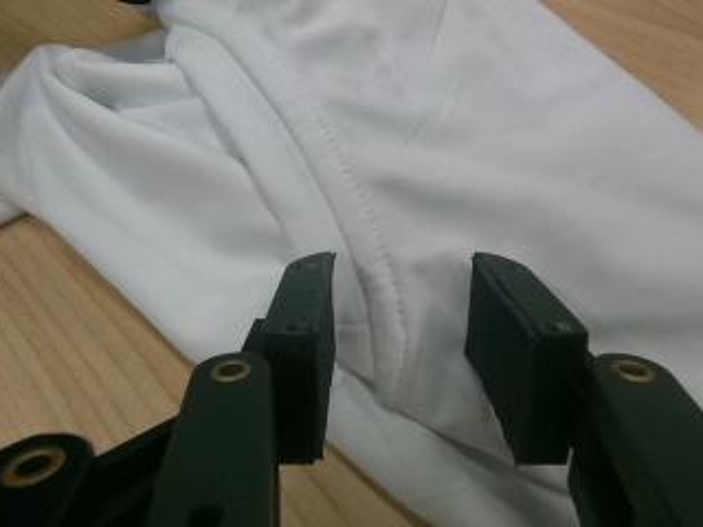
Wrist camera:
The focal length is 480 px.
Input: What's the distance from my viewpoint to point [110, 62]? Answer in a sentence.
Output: Along the camera's viewing axis, point [110, 62] is 15.8 cm out.
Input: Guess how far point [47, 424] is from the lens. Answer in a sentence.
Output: The scene depth at point [47, 424] is 12.3 cm.
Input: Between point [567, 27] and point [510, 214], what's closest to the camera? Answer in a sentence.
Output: In the comparison between point [567, 27] and point [510, 214], the closer to the camera is point [510, 214].
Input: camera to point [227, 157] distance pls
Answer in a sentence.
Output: From the viewpoint of this photo, point [227, 157] is 13.0 cm away.
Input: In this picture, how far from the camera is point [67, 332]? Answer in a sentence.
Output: Seen from the camera, point [67, 332] lies at a depth of 13.5 cm.
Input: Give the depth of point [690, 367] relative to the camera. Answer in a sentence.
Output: The depth of point [690, 367] is 8.9 cm.
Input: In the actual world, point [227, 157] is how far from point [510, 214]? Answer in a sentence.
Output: The segment joining point [227, 157] and point [510, 214] has a length of 7.5 cm.
